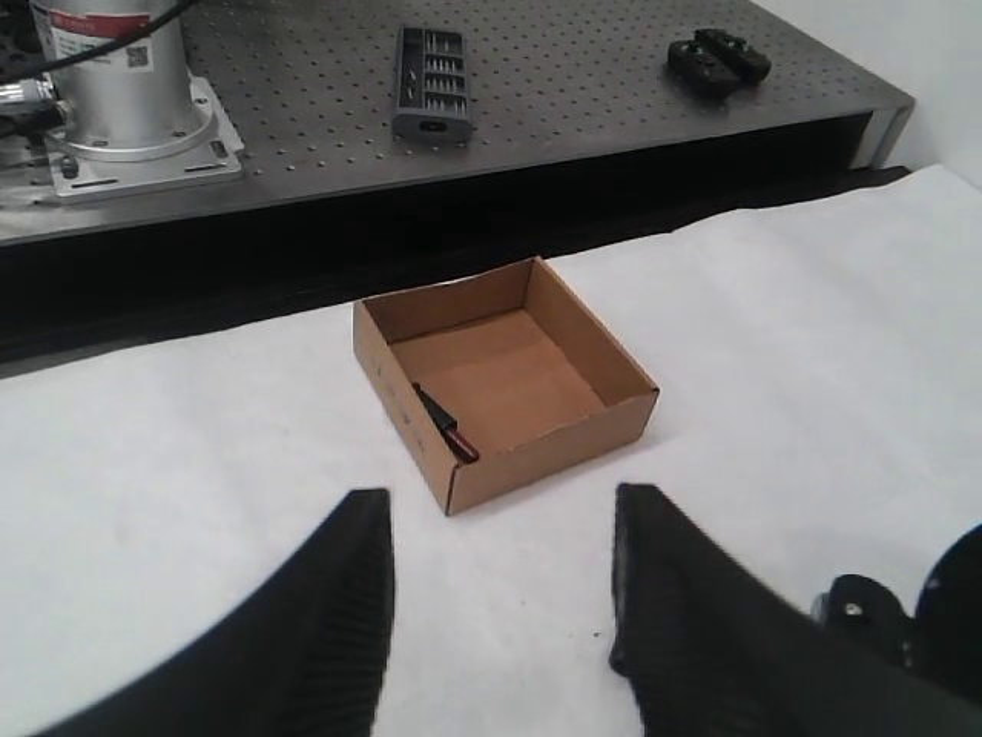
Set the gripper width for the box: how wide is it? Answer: 155 millimeters
